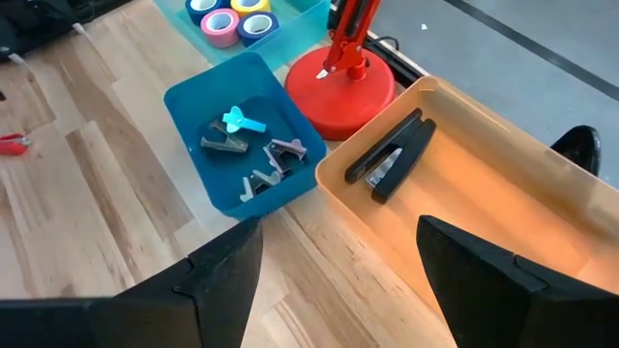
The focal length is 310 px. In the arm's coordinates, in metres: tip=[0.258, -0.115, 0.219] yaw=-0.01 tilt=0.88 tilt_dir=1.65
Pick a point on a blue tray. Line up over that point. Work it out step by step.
Blue tray: pixel (193, 106)
Spot straight below the gripper: (352, 307)
Error right in the picture: about -0.186 m
Error up in the picture: about 0.233 m
Picture right, in the arm's axes = (cos(yaw), sin(yaw)) = (cos(-0.01), sin(-0.01)) = (1.000, -0.010)
Picture up, in the arm's axes = (-sin(yaw), cos(yaw)) = (0.010, 1.000)
Move = error right * picture right + error up * picture up = -0.186 * (1.000, -0.010) + 0.233 * (0.010, 1.000) = (-0.184, 0.235) m
Goal = tip + move = (0.258, -0.115) + (-0.184, 0.235) = (0.074, 0.120) m
Distance to move = sqrt((-0.184)^2 + 0.235^2) = 0.298 m
Lined up already (within 0.02 m)? 0.298 >= 0.02, so no
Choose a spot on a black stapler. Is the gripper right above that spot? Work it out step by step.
Black stapler: pixel (393, 159)
Spot straight below the gripper: (352, 307)
Error right in the picture: about 0.054 m
Error up in the picture: about 0.150 m
Picture right, in the arm's axes = (cos(yaw), sin(yaw)) = (cos(-0.01), sin(-0.01)) = (1.000, -0.010)
Picture up, in the arm's axes = (-sin(yaw), cos(yaw)) = (0.010, 1.000)
Move = error right * picture right + error up * picture up = 0.054 * (1.000, -0.010) + 0.150 * (0.010, 1.000) = (0.056, 0.149) m
Goal = tip + move = (0.258, -0.115) + (0.056, 0.149) = (0.314, 0.034) m
Distance to move = sqrt(0.056^2 + 0.149^2) = 0.159 m
Lined up (within 0.02 m)? 0.159 >= 0.02, so no
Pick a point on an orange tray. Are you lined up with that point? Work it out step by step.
Orange tray: pixel (503, 193)
Spot straight below the gripper: (352, 307)
Error right in the picture: about 0.174 m
Error up in the picture: about 0.115 m
Picture right, in the arm's axes = (cos(yaw), sin(yaw)) = (cos(-0.01), sin(-0.01)) = (1.000, -0.010)
Picture up, in the arm's axes = (-sin(yaw), cos(yaw)) = (0.010, 1.000)
Move = error right * picture right + error up * picture up = 0.174 * (1.000, -0.010) + 0.115 * (0.010, 1.000) = (0.175, 0.113) m
Goal = tip + move = (0.258, -0.115) + (0.175, 0.113) = (0.433, -0.002) m
Distance to move = sqrt(0.175^2 + 0.113^2) = 0.208 m
Lined up (within 0.02 m)? 0.208 >= 0.02, so no
